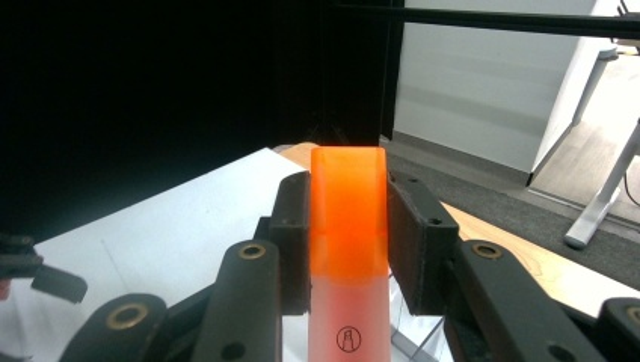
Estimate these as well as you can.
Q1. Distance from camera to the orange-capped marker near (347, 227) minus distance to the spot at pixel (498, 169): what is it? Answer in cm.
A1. -153.8 cm

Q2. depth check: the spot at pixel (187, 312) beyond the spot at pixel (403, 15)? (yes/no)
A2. no

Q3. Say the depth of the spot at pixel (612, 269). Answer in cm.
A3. 114.8 cm

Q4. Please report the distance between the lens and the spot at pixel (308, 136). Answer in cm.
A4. 160.0 cm

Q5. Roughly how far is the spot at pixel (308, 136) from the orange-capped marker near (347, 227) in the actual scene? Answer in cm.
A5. 153.5 cm

